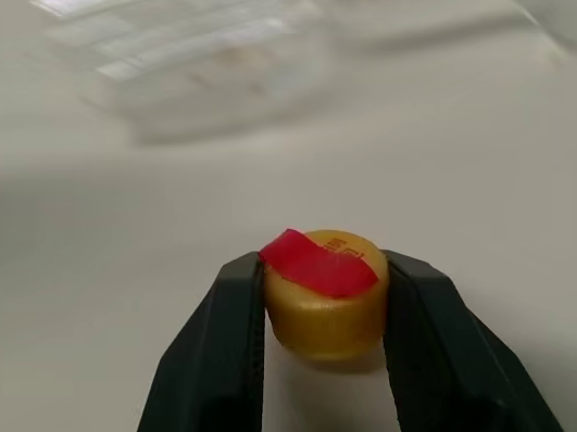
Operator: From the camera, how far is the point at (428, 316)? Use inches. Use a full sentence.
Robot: In this image, the depth of the point at (428, 316) is roughly 2.7in.
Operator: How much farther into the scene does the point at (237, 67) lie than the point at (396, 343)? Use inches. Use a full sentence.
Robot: How much farther the point at (237, 67) is than the point at (396, 343) from the camera: 4.4in.
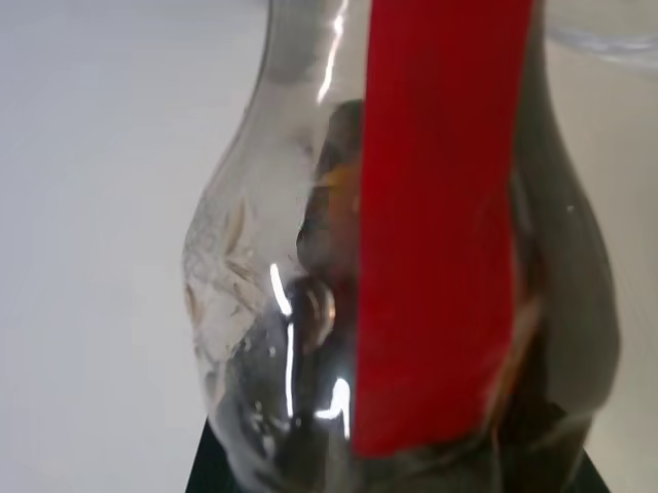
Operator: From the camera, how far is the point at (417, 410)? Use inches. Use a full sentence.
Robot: In this image, the depth of the point at (417, 410) is roughly 3.3in.
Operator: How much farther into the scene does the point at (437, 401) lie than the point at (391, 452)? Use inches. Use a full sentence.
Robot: How much farther the point at (437, 401) is than the point at (391, 452) from the camera: 1.2in.
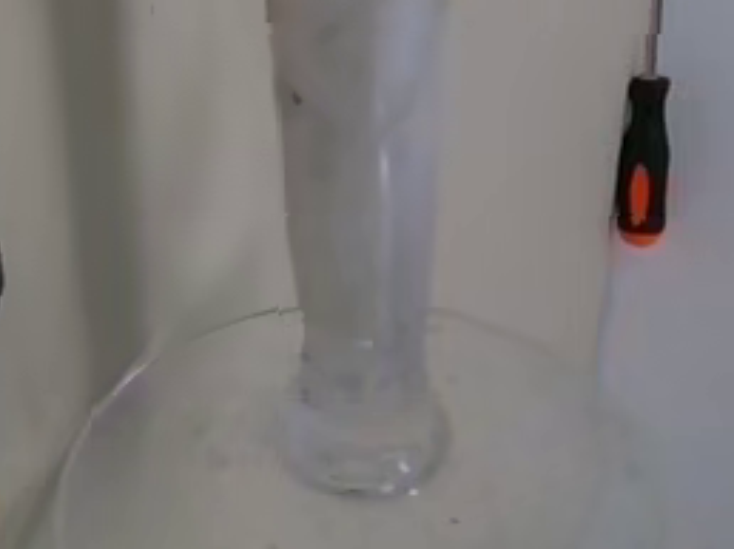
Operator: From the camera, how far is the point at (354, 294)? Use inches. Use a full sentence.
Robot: In this image, the depth of the point at (354, 294) is roughly 4.1in.
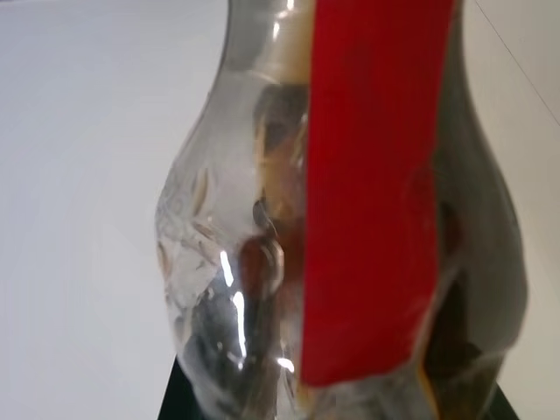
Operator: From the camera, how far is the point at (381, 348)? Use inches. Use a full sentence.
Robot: In this image, the depth of the point at (381, 348) is roughly 3.7in.
